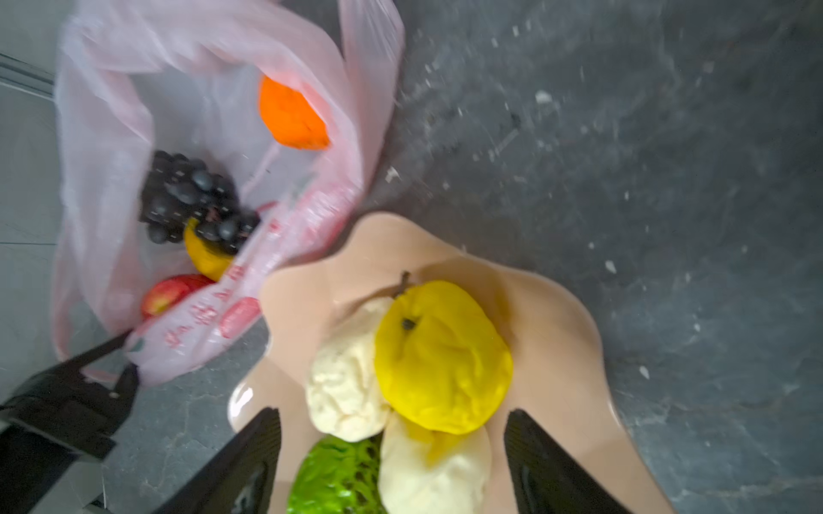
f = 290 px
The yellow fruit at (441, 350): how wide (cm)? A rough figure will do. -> 6 cm
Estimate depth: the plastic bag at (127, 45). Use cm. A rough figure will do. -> 23 cm
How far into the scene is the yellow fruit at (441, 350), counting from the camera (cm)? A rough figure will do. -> 13 cm
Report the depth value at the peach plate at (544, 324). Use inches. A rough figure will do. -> 5 in
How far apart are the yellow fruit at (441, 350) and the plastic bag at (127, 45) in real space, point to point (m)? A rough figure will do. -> 0.32 m
